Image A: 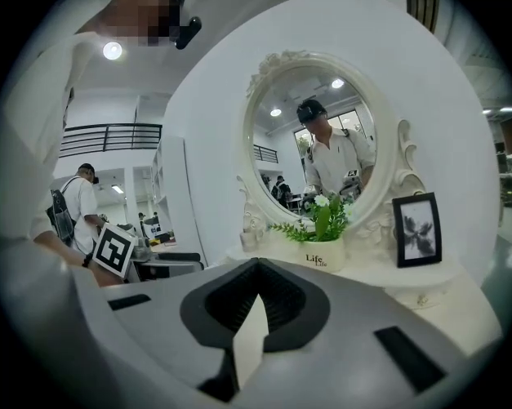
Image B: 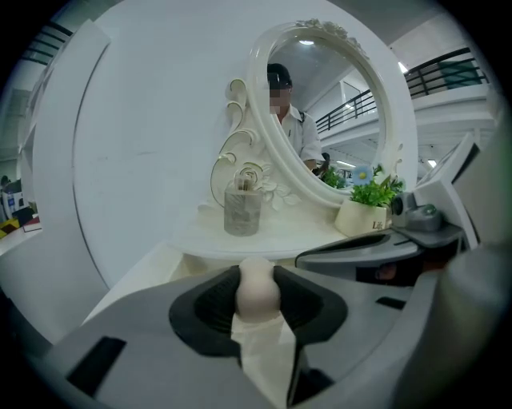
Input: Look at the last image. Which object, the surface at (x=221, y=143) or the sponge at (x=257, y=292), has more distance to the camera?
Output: The surface at (x=221, y=143)
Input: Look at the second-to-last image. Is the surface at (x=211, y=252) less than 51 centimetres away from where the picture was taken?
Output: Nope
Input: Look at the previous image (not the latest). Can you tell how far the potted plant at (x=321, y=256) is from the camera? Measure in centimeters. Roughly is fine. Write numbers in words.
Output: Twenty-five centimetres
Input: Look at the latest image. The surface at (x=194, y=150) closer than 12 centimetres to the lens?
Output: Nope
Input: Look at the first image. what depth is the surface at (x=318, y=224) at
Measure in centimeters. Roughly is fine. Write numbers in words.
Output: Twenty-eight centimetres
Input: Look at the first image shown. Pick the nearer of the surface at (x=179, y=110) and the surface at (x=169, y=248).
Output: The surface at (x=169, y=248)
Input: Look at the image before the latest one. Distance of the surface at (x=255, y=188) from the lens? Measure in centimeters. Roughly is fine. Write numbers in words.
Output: Fifty-one centimetres
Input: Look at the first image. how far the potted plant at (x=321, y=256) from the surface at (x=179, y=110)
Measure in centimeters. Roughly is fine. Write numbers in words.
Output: Two hundred thirty-five centimetres
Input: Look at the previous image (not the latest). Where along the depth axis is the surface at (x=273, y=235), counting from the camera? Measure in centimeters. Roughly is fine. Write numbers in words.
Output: Forty-nine centimetres
